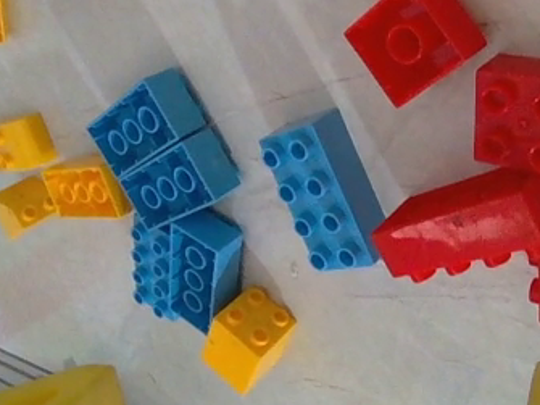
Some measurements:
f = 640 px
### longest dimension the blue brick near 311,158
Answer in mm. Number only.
62

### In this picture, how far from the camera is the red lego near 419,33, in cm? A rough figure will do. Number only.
20

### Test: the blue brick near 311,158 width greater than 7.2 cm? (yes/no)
no

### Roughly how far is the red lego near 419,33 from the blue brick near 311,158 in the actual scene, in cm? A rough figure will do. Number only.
7

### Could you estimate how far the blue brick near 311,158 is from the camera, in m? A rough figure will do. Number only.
0.25

